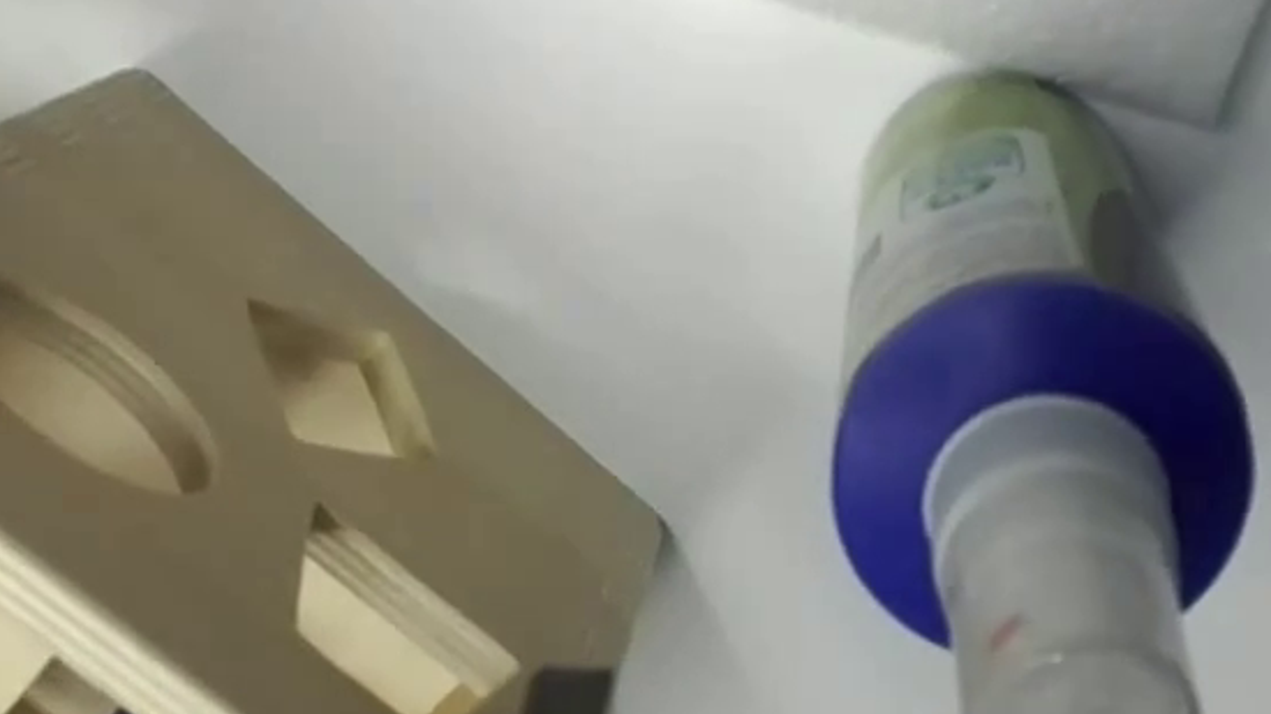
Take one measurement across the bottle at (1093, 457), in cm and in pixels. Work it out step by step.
True size ≈ 4.9 cm
Edges: (838, 430), (1251, 474)
Size in pixels = √((1251 - 838)² + (474 - 430)²) = 415 px
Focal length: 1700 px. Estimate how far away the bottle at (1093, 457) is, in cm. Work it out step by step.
Distance = focal length · true size / size in pixels = 1700 · 4.9 / 415 = 20.1 cm
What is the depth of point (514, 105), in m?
0.33
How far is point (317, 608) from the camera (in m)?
0.29
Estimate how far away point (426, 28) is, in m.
0.32
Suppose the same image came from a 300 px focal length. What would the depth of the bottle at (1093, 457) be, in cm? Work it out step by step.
Distance = focal length · true size / size in pixels = 300 · 4.9 / 415 = 3.5 cm
